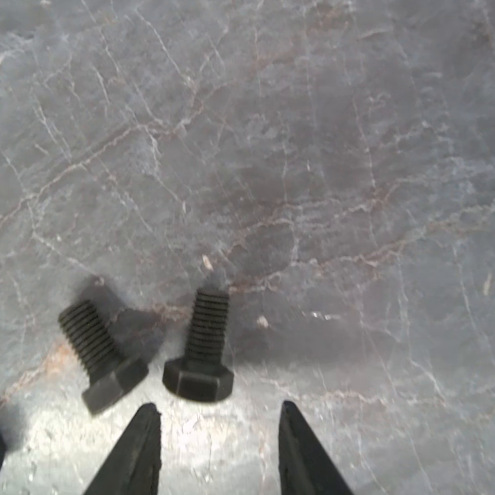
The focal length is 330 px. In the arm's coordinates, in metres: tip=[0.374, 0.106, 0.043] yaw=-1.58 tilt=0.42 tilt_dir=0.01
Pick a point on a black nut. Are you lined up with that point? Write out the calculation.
Black nut: at (203, 383)
Going straight down, the gripper lands at: (215, 404)
Offset right in the image ~ -0.004 m
Offset up in the image ~ 0.007 m
Image right, in the arm's axes = (cos(yaw), sin(yaw)) = (cos(-1.58), sin(-1.58)) = (-0.009, -1.000)
Image up, in the arm's axes = (-sin(yaw), cos(yaw)) = (1.000, -0.009)
Move = offset right * image right + offset up * image up = -0.004 * (-0.009, -1.000) + 0.007 * (1.000, -0.009) = (0.007, 0.004) m
Goal = tip + move = (0.374, 0.106) + (0.007, 0.004) = (0.381, 0.110) m
Distance to move = sqrt(0.007**2 + 0.004**2) = 0.008 m
Lined up (within 0.02 m)? 0.008 < 0.02, so yes
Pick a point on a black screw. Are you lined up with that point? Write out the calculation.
Black screw: at (115, 373)
Going straight down, the gripper lands at: (215, 404)
Offset right in the image ~ -0.032 m
Offset up in the image ~ 0.010 m
Image right, in the arm's axes = (cos(yaw), sin(yaw)) = (cos(-1.58), sin(-1.58)) = (-0.009, -1.000)
Image up, in the arm's axes = (-sin(yaw), cos(yaw)) = (1.000, -0.009)
Move = offset right * image right + offset up * image up = -0.032 * (-0.009, -1.000) + 0.010 * (1.000, -0.009) = (0.010, 0.032) m
Goal = tip + move = (0.374, 0.106) + (0.010, 0.032) = (0.384, 0.138) m
Distance to move = sqrt(0.010**2 + 0.032**2) = 0.034 m
Lined up (within 0.02 m)? 0.034 >= 0.02, so no
